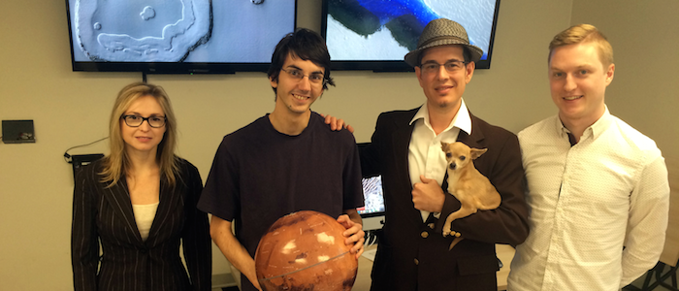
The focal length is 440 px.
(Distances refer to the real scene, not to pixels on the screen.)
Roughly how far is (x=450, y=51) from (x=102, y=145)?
7.48 ft

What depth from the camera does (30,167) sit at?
272 cm

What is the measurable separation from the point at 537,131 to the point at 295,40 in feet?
3.49

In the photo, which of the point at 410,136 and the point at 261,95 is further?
the point at 261,95

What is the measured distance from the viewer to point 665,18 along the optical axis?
3.27 metres

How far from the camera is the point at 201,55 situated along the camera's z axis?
286cm

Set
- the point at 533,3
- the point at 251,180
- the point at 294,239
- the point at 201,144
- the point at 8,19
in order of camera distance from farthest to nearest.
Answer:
the point at 533,3
the point at 201,144
the point at 8,19
the point at 251,180
the point at 294,239

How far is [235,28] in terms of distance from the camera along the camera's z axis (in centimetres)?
288

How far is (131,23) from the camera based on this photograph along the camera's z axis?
263cm

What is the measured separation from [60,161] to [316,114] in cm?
195

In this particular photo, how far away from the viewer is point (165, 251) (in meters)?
1.86

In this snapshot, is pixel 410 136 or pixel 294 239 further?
pixel 410 136

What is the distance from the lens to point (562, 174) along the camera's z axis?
1.72 m

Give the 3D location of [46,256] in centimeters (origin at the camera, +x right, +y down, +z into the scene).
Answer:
(-189, 72, 285)

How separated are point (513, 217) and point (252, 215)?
3.13 feet

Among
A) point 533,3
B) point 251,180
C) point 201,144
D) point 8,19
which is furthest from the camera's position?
point 533,3

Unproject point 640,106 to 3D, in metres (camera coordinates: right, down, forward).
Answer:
(2.38, -0.31, 3.49)

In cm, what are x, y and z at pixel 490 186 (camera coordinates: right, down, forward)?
(56, 15, 163)

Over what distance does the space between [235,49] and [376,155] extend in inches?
57.8

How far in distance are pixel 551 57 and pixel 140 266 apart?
1.84 meters

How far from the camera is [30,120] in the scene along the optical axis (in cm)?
265

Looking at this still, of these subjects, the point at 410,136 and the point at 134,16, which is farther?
the point at 134,16

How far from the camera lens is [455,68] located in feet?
5.54
